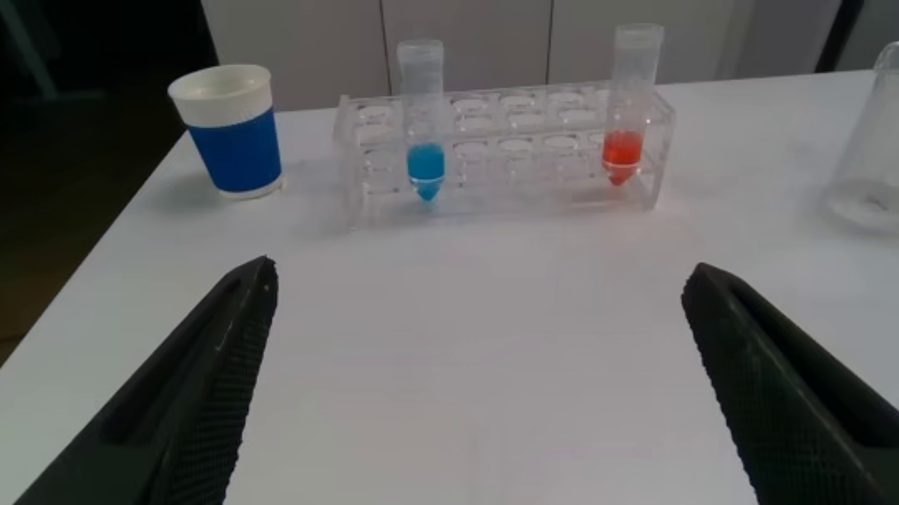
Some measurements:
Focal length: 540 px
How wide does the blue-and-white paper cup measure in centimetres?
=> 6.4 cm.
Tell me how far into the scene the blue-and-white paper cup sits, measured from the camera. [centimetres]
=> 39.3 cm.
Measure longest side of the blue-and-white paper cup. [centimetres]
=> 10.6 cm.
